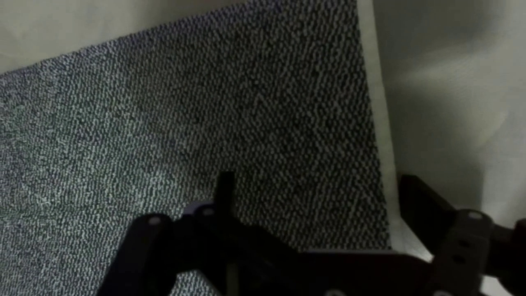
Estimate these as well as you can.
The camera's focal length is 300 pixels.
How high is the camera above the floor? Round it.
18 cm
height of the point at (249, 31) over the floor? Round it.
2 cm
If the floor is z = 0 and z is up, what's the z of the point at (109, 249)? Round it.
2 cm
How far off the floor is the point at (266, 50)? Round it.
2 cm
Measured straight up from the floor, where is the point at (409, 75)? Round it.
0 cm
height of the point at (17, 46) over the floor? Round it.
0 cm
